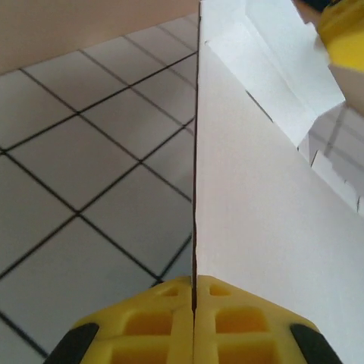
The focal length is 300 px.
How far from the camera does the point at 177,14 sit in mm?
620

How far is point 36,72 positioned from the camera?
0.386 m

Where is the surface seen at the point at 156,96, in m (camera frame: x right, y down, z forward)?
(-0.037, -0.125, 0.442)

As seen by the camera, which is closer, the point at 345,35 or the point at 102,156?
the point at 345,35

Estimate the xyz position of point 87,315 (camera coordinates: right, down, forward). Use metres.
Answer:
(-0.076, 0.107, 0.240)

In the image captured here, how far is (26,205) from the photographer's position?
277 millimetres

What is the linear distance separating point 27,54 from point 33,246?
0.254 m

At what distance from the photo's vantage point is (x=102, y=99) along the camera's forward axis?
0.399m

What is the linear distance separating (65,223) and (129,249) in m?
0.064

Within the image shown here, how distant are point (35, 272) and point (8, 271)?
0.76 inches

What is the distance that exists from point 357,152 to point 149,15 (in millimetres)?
457

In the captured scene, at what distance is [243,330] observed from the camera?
0.236 feet

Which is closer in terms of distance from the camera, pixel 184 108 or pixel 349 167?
pixel 184 108

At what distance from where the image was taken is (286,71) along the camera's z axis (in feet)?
0.703

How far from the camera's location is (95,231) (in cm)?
28.5

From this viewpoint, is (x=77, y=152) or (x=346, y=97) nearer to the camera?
(x=77, y=152)

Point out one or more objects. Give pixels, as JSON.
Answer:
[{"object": "paper box", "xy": [271, 220]}]

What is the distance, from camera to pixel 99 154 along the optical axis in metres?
0.342
